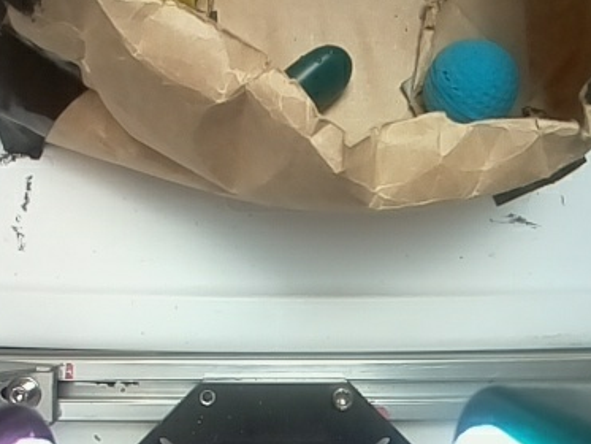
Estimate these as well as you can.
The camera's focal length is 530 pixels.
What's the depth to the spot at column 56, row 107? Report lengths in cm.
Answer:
19.2
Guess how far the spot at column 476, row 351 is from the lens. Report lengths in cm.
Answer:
25.0
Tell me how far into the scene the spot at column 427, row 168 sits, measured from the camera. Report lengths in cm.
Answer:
14.4
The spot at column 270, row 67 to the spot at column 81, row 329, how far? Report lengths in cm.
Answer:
16.1
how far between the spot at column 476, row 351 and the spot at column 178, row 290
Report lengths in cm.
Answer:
14.3
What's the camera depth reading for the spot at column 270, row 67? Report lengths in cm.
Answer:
13.2
